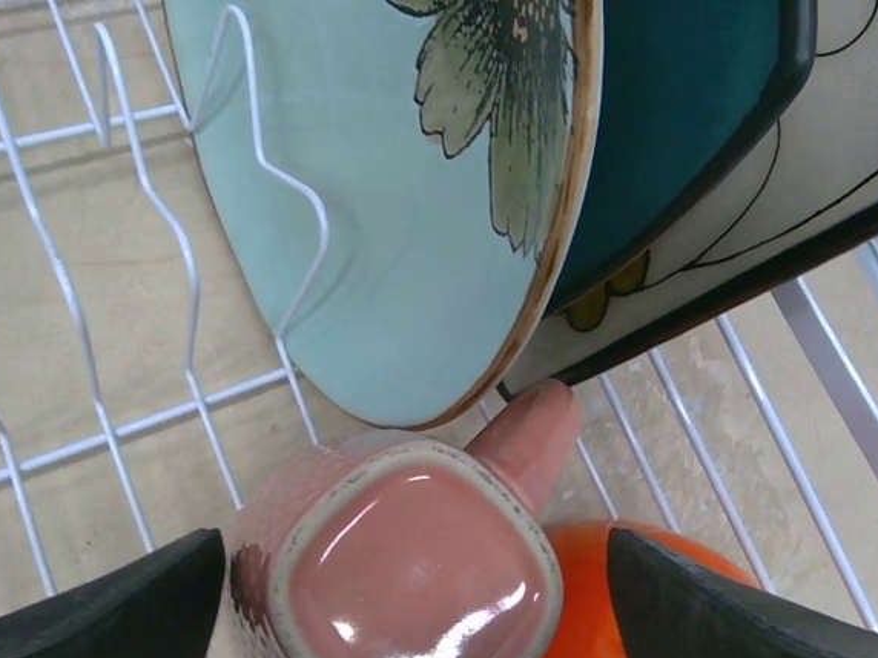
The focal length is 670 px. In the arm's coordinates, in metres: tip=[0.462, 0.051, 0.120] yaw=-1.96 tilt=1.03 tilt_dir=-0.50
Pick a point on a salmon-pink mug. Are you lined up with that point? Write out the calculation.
Salmon-pink mug: at (396, 575)
Where the gripper would land if lowered vertically: (414, 540)
Gap right in the image ≈ -0.008 m
Gap up in the image ≈ -0.007 m
Image right, in the arm's axes = (cos(yaw), sin(yaw)) = (cos(-1.96), sin(-1.96)) = (-0.379, -0.925)
Image up, in the arm's axes = (-sin(yaw), cos(yaw)) = (0.925, -0.379)
Move = gap right * image right + gap up * image up = -0.008 * (-0.379, -0.925) + (-0.007) * (0.925, -0.379) = (-0.003, 0.010) m
New position = tip + move = (0.462, 0.051) + (-0.003, 0.010) = (0.459, 0.061) m
Length of the move = sqrt((-0.003)^2 + 0.010^2) = 0.010 m
Lined up (within 0.02 m)? 0.010 < 0.02, so yes
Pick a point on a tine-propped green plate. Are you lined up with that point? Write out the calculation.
Tine-propped green plate: at (429, 95)
Where the gripper would land if lowered vertically: (414, 540)
Gap right in the image ≈ 0.000 m
Gap up in the image ≈ 0.096 m
Image right, in the arm's axes = (cos(yaw), sin(yaw)) = (cos(-1.96), sin(-1.96)) = (-0.379, -0.925)
Image up, in the arm's axes = (-sin(yaw), cos(yaw)) = (0.925, -0.379)
Move = gap right * image right + gap up * image up = 0.000 * (-0.379, -0.925) + 0.096 * (0.925, -0.379) = (0.089, -0.036) m
New position = tip + move = (0.462, 0.051) + (0.089, -0.036) = (0.551, 0.015) m
Length of the move = sqrt(0.089^2 + (-0.036)^2) = 0.096 m
Lined up (within 0.02 m)? 0.096 >= 0.02, so no
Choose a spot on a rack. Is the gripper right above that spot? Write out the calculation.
Rack: at (622, 433)
Where the gripper would land if lowered vertically: (414, 540)
Gap right in the image ≈ 0.109 m
Gap up in the image ≈ 0.049 m
Image right, in the arm's axes = (cos(yaw), sin(yaw)) = (cos(-1.96), sin(-1.96)) = (-0.379, -0.925)
Image up, in the arm's axes = (-sin(yaw), cos(yaw)) = (0.925, -0.379)
Move = gap right * image right + gap up * image up = 0.109 * (-0.379, -0.925) + 0.049 * (0.925, -0.379) = (0.004, -0.119) m
New position = tip + move = (0.462, 0.051) + (0.004, -0.119) = (0.466, -0.068) m
Length of the move = sqrt(0.004^2 + (-0.119)^2) = 0.119 m
Lined up (within 0.02 m)? 0.119 >= 0.02, so no
